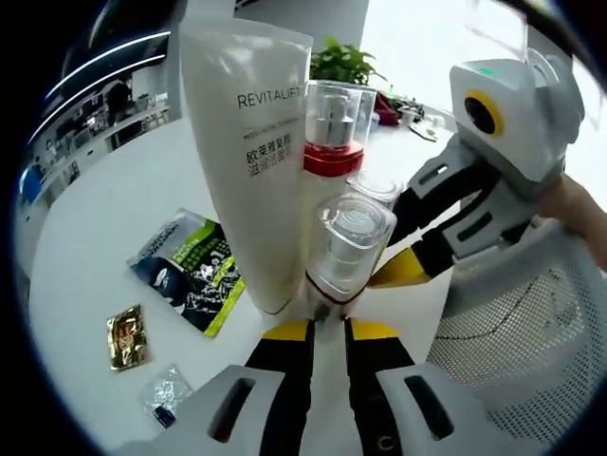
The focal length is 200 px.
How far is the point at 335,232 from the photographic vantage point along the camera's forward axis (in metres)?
0.075

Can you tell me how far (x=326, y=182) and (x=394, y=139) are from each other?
0.621 m

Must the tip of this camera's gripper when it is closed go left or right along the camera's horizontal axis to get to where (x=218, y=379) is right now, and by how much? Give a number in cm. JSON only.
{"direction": "left", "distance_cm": 3.4}

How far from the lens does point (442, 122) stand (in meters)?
1.204

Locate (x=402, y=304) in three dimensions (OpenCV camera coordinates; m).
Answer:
(0.079, 0.070, 0.183)

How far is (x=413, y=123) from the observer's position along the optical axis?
911 mm

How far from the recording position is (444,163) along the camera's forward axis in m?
0.125

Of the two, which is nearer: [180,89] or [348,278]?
[348,278]

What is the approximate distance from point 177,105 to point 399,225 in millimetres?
2817

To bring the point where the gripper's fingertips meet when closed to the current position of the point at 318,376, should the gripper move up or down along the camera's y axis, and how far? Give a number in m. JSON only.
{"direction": "down", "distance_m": 0.061}

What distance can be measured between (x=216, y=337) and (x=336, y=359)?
10.2 cm

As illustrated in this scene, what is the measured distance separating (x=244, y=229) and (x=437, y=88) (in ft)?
7.861

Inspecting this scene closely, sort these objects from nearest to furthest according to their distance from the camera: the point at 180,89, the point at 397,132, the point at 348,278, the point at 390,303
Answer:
the point at 348,278 → the point at 390,303 → the point at 397,132 → the point at 180,89

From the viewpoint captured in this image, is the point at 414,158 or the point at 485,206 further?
the point at 414,158

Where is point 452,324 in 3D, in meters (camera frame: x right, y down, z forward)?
(0.144, 0.101, 0.174)

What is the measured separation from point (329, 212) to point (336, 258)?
1.9 centimetres

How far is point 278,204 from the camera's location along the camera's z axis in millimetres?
79

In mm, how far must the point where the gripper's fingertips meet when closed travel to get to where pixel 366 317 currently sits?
67

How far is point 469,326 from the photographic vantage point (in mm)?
161

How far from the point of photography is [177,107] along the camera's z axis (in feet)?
5.259

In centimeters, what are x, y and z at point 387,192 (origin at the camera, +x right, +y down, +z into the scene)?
(2.9, -1.9, 8.8)

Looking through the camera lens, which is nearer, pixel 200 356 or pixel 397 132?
pixel 200 356

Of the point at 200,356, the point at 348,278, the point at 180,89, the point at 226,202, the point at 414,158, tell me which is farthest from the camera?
the point at 180,89

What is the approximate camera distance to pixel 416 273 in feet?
0.379

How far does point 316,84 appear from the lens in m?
0.073

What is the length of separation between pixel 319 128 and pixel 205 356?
185 mm

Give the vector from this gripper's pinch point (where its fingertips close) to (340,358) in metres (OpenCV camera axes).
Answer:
(0.016, 0.051, 0.017)
